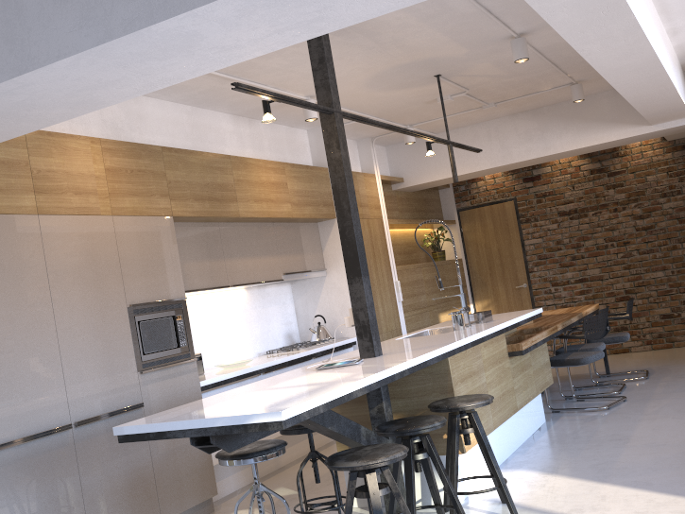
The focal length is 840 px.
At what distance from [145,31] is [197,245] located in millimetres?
3475

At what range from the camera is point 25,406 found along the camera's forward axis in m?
4.20

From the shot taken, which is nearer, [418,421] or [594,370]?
[418,421]

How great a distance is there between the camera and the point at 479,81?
7180mm

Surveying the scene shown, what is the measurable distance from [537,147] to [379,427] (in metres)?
5.60

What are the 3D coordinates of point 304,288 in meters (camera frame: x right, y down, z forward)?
(-0.36, 0.30, 8.02)

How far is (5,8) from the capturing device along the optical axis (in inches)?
117

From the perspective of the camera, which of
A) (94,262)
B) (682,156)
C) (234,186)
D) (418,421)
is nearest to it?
(418,421)

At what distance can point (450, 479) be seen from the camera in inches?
173

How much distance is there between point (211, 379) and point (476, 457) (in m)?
1.83

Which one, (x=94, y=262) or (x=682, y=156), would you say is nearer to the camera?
(x=94, y=262)

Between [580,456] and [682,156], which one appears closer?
[580,456]

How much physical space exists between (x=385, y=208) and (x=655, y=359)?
11.2ft

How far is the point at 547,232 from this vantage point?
1067 centimetres

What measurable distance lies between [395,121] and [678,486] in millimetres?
4737

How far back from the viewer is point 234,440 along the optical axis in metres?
3.37

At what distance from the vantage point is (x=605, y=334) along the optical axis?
284 inches

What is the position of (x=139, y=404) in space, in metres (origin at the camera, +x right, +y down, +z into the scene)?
(-1.21, 0.88, 4.93)

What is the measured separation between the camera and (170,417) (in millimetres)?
3434

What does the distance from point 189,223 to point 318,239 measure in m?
2.02

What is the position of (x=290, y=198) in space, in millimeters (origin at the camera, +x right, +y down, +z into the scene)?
(-443, -492, 7110)

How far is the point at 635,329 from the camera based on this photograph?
33.6ft

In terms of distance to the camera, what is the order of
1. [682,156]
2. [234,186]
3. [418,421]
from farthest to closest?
1. [682,156]
2. [234,186]
3. [418,421]
